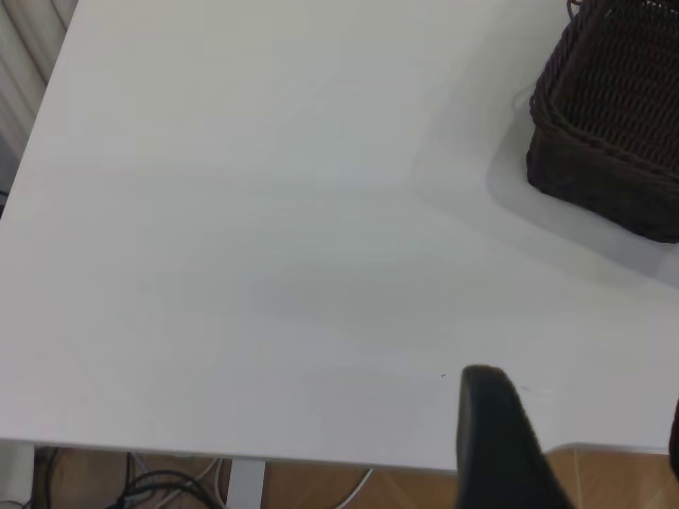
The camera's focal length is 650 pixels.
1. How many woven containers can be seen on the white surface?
There is one woven container.
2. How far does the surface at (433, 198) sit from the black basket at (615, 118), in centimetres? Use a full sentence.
In the real scene, the black basket at (615, 118) and the surface at (433, 198) are separated by 17.2 cm, point to point.
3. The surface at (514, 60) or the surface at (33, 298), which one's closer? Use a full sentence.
Between the surface at (33, 298) and the surface at (514, 60), the lens is nearest to the surface at (33, 298).
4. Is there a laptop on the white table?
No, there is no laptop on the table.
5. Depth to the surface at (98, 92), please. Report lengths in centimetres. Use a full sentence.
From the lens, the surface at (98, 92) is about 58.2 cm away.
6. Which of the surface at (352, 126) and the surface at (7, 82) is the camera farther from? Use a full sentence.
Between the surface at (352, 126) and the surface at (7, 82), the one lying at greater depth is the surface at (7, 82).
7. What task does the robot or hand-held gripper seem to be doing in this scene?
Unclear; nothing is being held
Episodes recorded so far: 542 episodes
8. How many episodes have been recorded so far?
So far, 542 episodes have been recorded.
